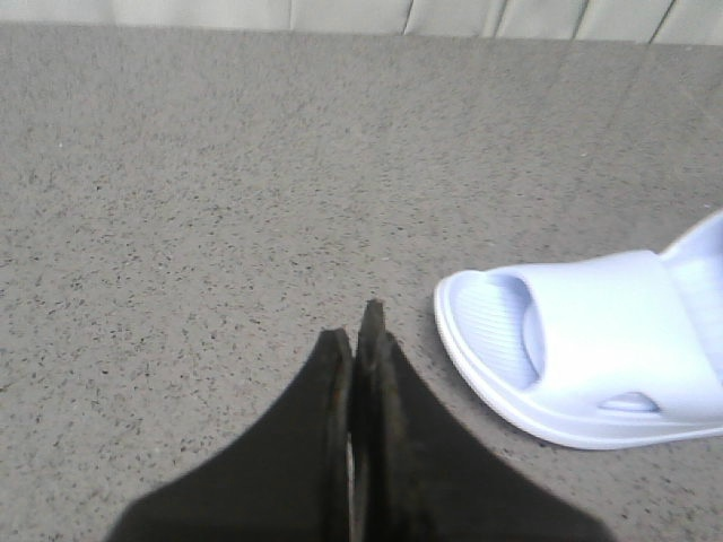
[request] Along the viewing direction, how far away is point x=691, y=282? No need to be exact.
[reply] I'd estimate 32 centimeters.
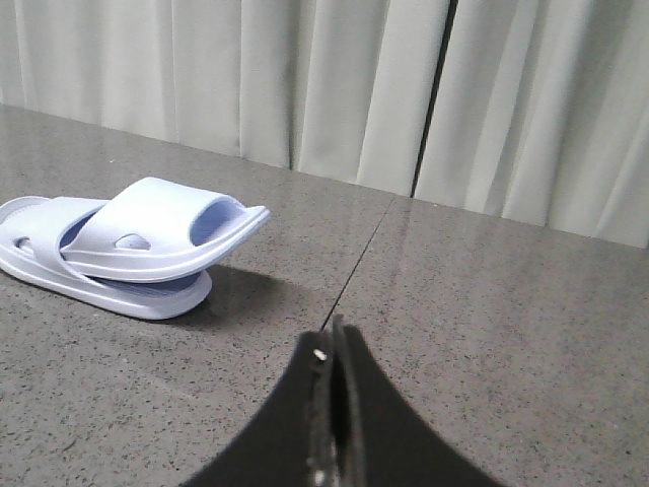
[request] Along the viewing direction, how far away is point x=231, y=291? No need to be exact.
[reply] I'd estimate 47 centimeters.
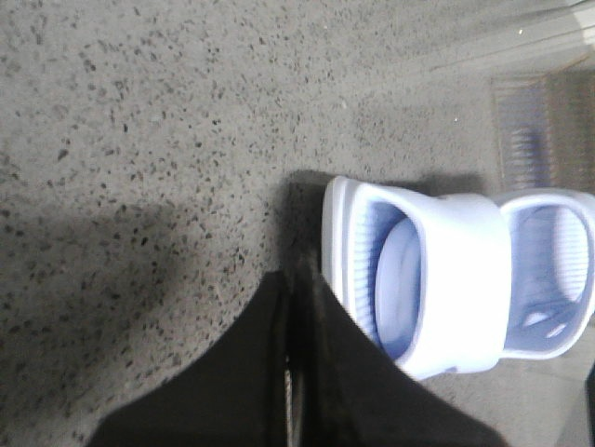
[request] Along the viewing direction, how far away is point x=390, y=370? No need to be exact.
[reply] I'd estimate 8 centimeters.
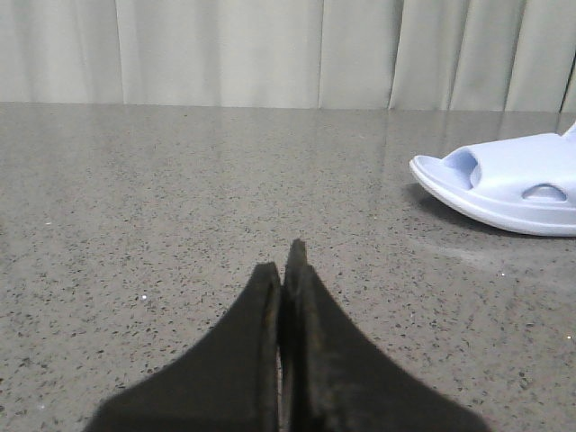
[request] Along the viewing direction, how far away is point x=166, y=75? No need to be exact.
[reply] I'd estimate 71 centimeters.
